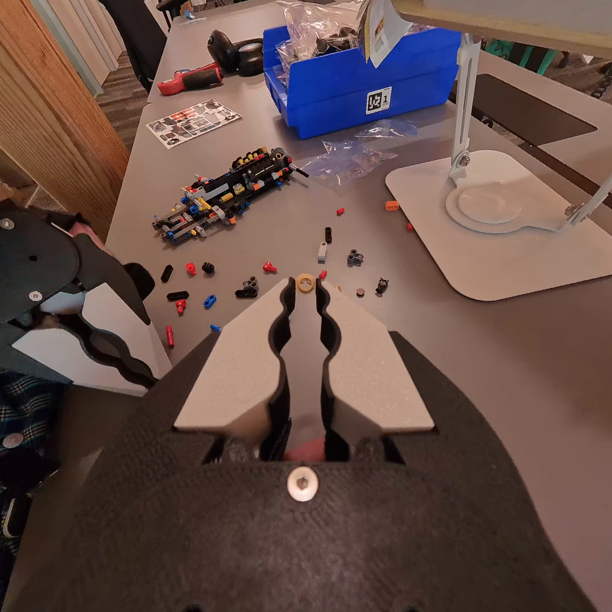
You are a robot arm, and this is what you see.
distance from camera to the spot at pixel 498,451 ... 59 mm
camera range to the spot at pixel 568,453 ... 170 mm
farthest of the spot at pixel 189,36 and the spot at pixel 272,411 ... the spot at pixel 189,36
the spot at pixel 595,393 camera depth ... 187 mm
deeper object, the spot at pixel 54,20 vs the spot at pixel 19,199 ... the spot at pixel 54,20
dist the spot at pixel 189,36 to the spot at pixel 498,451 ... 1513 mm
